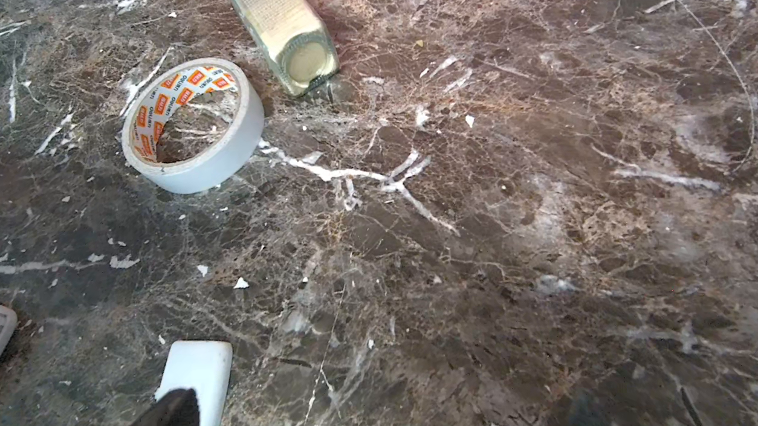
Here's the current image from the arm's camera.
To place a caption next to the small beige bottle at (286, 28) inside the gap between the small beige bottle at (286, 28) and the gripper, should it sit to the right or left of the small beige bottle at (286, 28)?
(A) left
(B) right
B
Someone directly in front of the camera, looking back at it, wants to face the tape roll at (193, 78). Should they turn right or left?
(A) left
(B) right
B
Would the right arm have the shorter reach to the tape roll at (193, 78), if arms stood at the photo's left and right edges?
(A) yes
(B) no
B
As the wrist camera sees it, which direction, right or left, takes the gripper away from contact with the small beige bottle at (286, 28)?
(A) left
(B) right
B
